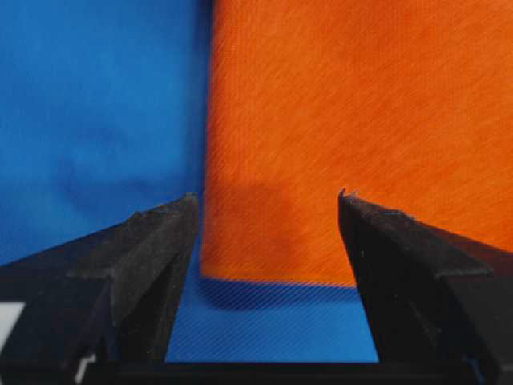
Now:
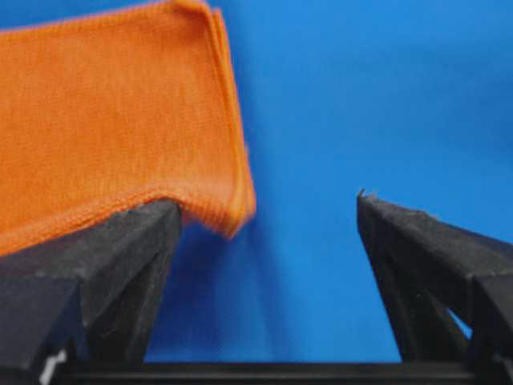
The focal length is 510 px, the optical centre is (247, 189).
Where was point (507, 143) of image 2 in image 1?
out of view
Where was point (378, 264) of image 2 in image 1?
on the gripper
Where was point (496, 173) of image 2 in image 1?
out of view
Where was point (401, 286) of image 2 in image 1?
on the gripper
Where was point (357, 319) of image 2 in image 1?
out of view
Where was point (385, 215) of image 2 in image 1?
on the gripper
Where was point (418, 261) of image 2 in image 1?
on the gripper
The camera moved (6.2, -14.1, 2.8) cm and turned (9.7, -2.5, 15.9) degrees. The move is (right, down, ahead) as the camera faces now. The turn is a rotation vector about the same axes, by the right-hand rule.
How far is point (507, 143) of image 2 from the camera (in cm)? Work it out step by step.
Same point in image 1: out of view, so can't triangulate
Depth by eye: about 24.3 cm
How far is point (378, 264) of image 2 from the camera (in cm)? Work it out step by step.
Same point in image 1: it moves with the camera, so can't triangulate
Depth by eye: about 13.9 cm
